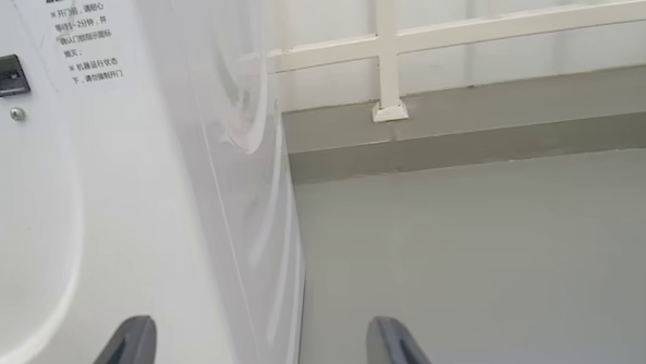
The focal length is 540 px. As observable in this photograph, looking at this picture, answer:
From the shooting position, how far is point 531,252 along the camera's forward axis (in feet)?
2.618

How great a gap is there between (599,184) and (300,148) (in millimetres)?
503

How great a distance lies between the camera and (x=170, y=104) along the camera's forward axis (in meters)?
0.282

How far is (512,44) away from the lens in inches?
44.17

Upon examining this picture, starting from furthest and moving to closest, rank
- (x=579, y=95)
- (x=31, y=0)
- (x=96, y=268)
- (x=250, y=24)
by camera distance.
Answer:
(x=579, y=95) > (x=250, y=24) > (x=96, y=268) > (x=31, y=0)

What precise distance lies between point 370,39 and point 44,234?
818 millimetres

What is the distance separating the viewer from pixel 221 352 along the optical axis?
358 mm

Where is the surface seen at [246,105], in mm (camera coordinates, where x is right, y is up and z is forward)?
(-65, 65, 461)

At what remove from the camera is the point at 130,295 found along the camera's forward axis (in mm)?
335

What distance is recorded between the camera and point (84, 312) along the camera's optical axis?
34.2cm

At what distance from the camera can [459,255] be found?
2.671 feet

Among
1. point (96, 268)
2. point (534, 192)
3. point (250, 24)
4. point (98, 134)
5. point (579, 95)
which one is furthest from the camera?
point (579, 95)

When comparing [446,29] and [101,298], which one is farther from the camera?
[446,29]

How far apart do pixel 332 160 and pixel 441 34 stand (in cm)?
29.9

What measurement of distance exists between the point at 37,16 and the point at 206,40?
11.6 centimetres

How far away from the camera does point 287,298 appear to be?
0.594m

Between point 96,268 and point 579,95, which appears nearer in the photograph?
point 96,268

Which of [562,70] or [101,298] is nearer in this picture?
[101,298]

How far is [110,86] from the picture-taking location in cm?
27.2

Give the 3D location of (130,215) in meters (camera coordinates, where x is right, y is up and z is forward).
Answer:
(-0.114, -0.019, 0.307)

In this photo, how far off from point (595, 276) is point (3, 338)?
703 millimetres

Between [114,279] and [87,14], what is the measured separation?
164mm

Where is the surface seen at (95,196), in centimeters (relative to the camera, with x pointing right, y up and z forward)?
(-13.4, -0.8, 30.2)
